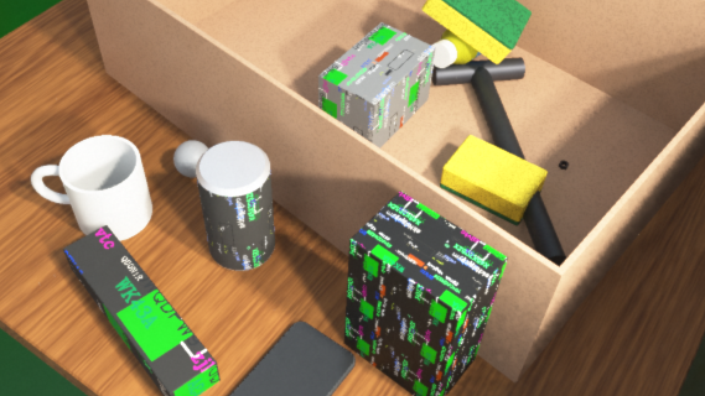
Prompt: please estimate depth for the box at (378, 83)
No need to be exact.
Response: about 81 cm

Prompt: I need the actual distance from the sponge at (492, 178) to the can at (237, 204), not the on-screen one. No need to be exact.
Response: about 28 cm

Prompt: Which is closer to where the photo was taken from, the can at (237, 204) or the sponge at (492, 178)?
Response: the can

Prompt: Compute the depth of the surface at (108, 293) in camera coordinates. No need to be exact.
Response: about 69 cm

Prompt: the depth at the surface at (151, 189)? No need to be exact.
Response: about 81 cm

Prompt: Between the surface at (369, 361) and the surface at (103, 103), which is further from where the shot was taken?
Response: the surface at (103, 103)

Prompt: Can you tell how far the surface at (27, 223) is from the camera? No need to be exact.
Response: about 78 cm

Prompt: Now find how far the box at (378, 83) is from the surface at (487, 350). No need to be exact.
Response: about 30 cm

